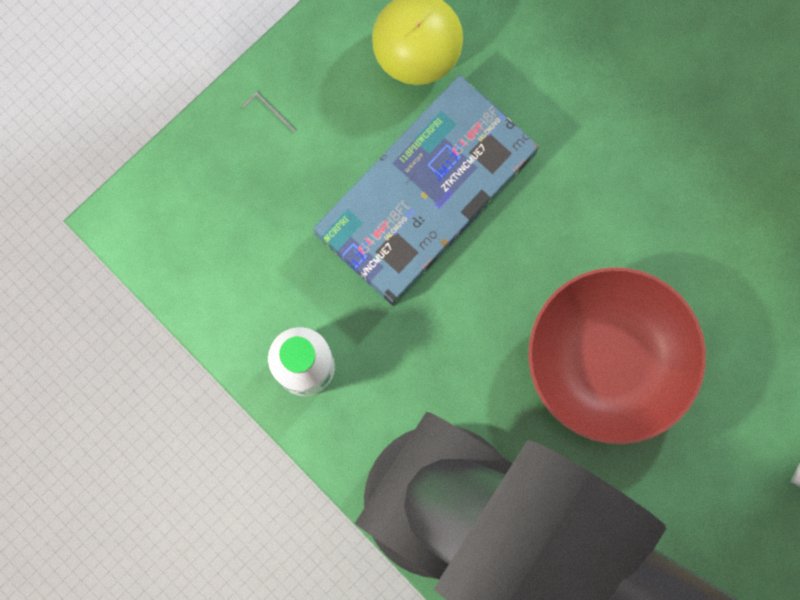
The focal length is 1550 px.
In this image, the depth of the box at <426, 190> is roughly 1.38 m.
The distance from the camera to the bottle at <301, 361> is 1.28 m.
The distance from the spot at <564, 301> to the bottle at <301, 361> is 0.25 m.
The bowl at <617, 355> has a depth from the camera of 1.39 m.
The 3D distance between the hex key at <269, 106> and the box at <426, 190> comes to 0.17 m.
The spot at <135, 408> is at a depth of 2.16 m.
